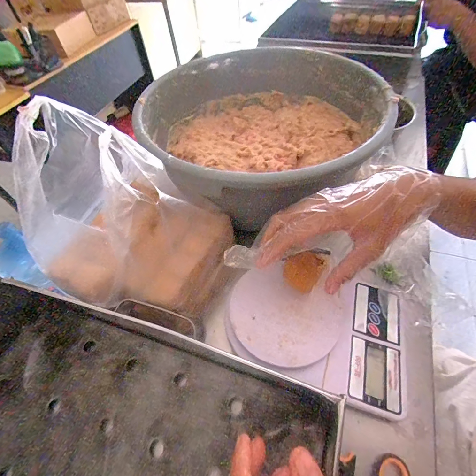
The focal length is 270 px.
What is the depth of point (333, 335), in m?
0.32
